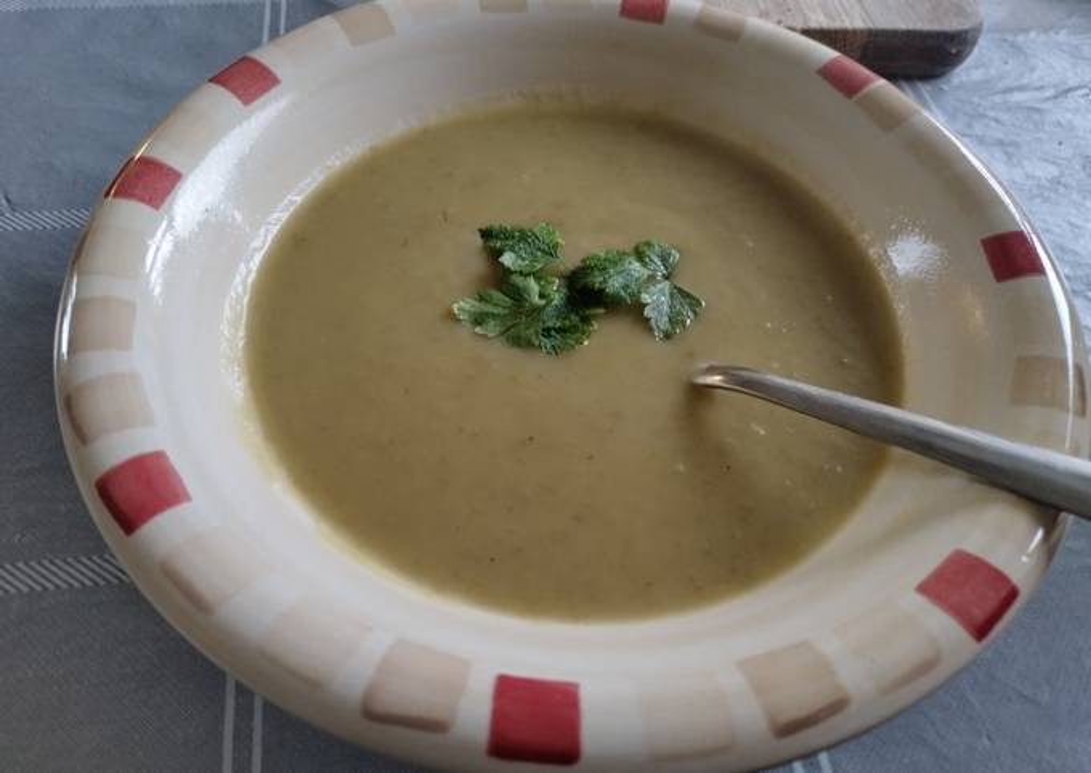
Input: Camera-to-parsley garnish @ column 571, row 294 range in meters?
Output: 0.338 meters
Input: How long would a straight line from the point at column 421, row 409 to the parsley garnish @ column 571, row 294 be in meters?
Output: 0.048 meters
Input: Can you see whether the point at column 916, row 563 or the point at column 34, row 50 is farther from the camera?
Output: the point at column 34, row 50
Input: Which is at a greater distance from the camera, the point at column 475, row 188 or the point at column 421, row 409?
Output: the point at column 475, row 188
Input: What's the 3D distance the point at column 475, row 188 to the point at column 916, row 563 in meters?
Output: 0.154 meters
